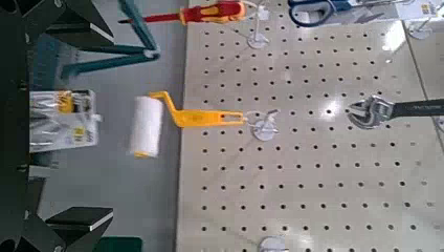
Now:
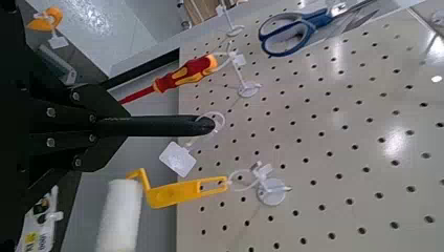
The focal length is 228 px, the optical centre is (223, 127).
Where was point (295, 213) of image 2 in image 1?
[278, 148]
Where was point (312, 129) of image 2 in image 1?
[302, 91]
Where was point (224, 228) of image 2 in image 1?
[222, 150]
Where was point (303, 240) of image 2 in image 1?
[279, 166]
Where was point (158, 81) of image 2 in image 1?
[186, 11]
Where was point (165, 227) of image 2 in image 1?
[165, 142]
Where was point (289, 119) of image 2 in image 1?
[287, 78]
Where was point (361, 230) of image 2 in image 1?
[317, 165]
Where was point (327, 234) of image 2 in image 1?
[296, 165]
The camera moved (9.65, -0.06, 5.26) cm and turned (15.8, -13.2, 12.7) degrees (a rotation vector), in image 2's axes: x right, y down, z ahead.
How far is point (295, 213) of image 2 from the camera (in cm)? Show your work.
Same point in image 1: (278, 148)
Lens distortion: small
Corrected for the turn = (278, 148) rotated by (-15.8, 13.2, -12.7) degrees = (355, 198)
Disparity in x = 355 - 295 = 60 px
Pixels from centre = 355 - 223 = 132 px
Depth = (focal length * move right - pixels from centre * move ahead) / disparity = (228 * 9.65 - 132 * 5.26) / 60 = (2200.2 - 694.32) / 60 = 1505.88 / 60 = 25.1 cm
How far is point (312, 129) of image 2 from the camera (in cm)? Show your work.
Same point in image 1: (302, 91)
Lens distortion: small
Corrected for the turn = (302, 91) rotated by (-15.8, 13.2, -12.7) degrees = (361, 129)
Disparity in x = 361 - 312 = 49 px
Pixels from centre = 361 - 223 = 138 px
Depth = (focal length * move right - pixels from centre * move ahead) / disparity = (228 * 9.65 - 138 * 5.26) / 49 = (2200.2 - 725.88) / 49 = 1474.32 / 49 = 30.1 cm
